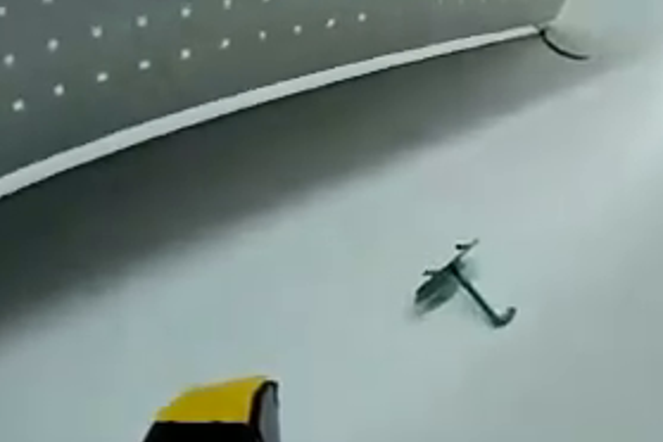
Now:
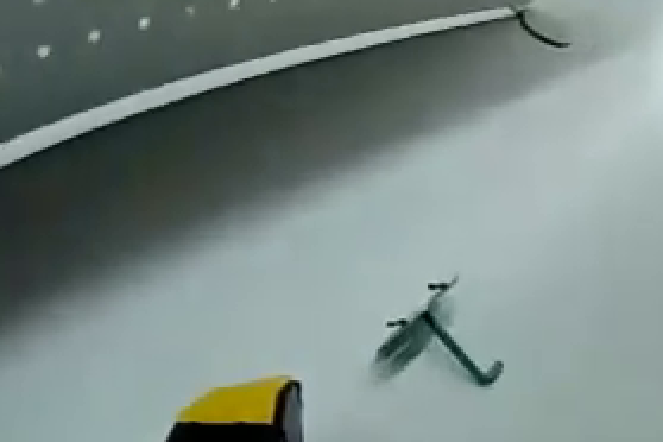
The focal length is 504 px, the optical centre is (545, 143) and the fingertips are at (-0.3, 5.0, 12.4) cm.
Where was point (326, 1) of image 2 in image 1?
[345, 29]
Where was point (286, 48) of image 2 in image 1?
[307, 72]
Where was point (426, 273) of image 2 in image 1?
[451, 236]
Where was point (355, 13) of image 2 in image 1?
[374, 37]
